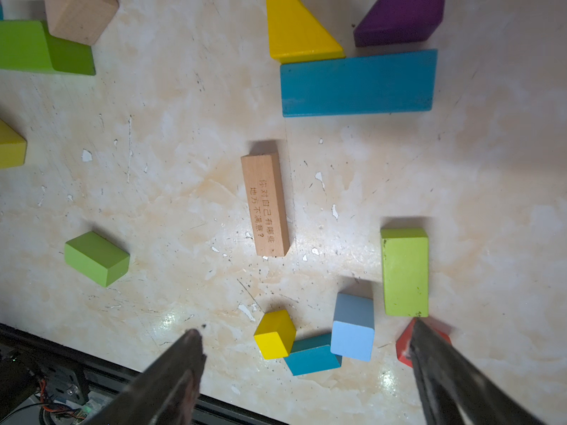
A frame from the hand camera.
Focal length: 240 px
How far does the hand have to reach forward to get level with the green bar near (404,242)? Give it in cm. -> Still 7.4 cm.
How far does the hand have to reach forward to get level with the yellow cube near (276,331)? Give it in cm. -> Still 7.3 cm.
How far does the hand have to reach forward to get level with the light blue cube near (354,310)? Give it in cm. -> Still 7.1 cm.
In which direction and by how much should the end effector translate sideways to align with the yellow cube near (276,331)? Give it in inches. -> Looks like 1.1 in to the left.
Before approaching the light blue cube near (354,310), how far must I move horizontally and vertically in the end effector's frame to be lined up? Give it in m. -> It's 0.035 m to the right and 0.063 m down.
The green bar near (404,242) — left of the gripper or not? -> No
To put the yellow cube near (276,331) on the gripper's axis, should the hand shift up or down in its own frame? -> In the tool frame, pointing straight at the yellow cube near (276,331) requires the gripper to move down.
